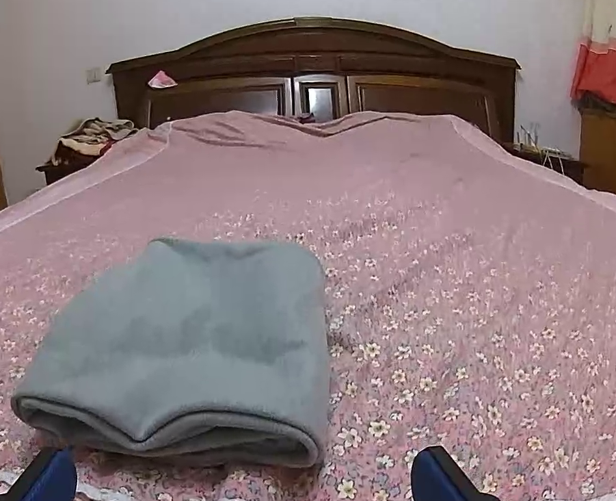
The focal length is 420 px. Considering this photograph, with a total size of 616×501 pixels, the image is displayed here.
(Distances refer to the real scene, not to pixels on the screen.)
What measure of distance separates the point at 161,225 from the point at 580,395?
1.673ft

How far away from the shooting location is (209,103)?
1946mm

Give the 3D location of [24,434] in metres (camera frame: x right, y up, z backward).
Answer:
(-0.158, -0.098, -0.181)

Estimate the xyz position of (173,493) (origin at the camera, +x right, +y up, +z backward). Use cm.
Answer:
(-5.7, -10.5, -15.6)

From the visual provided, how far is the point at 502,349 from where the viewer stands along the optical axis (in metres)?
0.259

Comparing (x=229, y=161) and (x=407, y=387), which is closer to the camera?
(x=407, y=387)

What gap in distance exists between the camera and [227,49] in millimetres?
1895

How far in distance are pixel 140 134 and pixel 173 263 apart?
1621 mm

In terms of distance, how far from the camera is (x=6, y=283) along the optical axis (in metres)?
0.390

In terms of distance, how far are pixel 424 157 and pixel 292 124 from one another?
0.719m

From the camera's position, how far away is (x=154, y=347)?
208 mm

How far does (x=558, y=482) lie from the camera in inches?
5.93

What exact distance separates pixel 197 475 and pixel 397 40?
6.870ft

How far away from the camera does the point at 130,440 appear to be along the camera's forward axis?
159 millimetres

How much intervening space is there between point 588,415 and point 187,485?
22.1cm

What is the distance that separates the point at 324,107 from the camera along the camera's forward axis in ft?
6.357

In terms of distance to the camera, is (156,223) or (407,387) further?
(156,223)

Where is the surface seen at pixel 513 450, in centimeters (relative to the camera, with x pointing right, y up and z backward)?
(10.5, -9.1, -17.5)

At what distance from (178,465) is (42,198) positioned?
93.8 cm

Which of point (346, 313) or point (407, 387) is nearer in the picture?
point (407, 387)

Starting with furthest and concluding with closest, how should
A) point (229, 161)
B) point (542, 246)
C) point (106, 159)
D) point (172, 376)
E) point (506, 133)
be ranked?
point (506, 133), point (106, 159), point (229, 161), point (542, 246), point (172, 376)

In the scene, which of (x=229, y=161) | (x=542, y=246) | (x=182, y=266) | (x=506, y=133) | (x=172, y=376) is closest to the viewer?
(x=172, y=376)

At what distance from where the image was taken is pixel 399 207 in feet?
1.911
